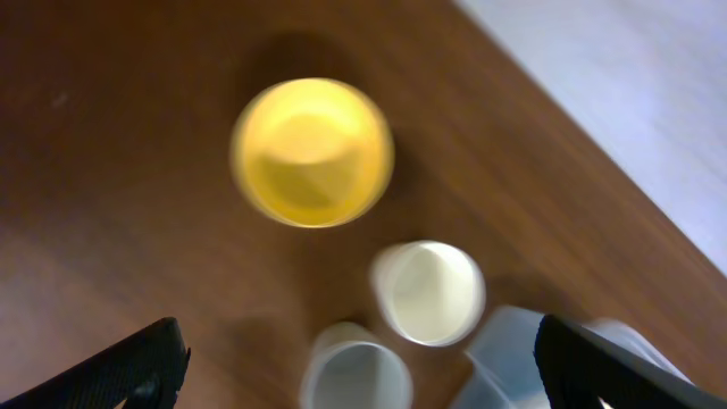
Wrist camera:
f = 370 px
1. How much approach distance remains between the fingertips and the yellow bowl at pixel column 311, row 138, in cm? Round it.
around 26 centimetres
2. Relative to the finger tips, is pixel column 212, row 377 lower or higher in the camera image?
lower
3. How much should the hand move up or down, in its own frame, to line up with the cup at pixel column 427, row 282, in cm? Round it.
down: 15 centimetres
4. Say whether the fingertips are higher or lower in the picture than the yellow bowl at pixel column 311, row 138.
lower
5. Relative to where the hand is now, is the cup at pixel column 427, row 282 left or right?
right
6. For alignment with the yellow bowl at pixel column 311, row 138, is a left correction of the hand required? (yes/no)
yes
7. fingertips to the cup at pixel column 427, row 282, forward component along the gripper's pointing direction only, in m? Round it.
around 0.22 metres
